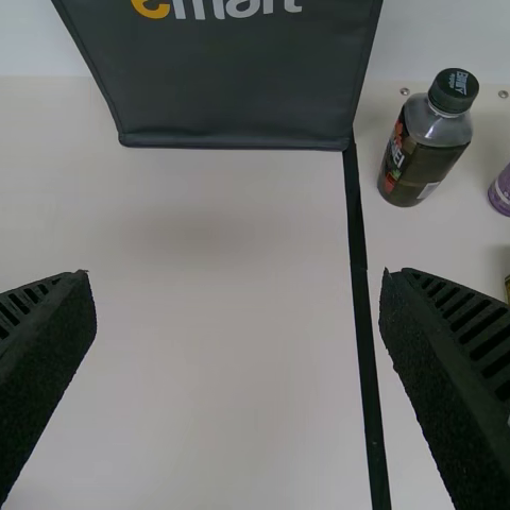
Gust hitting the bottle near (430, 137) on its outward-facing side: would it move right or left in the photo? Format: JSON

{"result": "left"}

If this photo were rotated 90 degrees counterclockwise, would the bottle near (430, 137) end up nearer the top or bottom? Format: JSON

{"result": "top"}

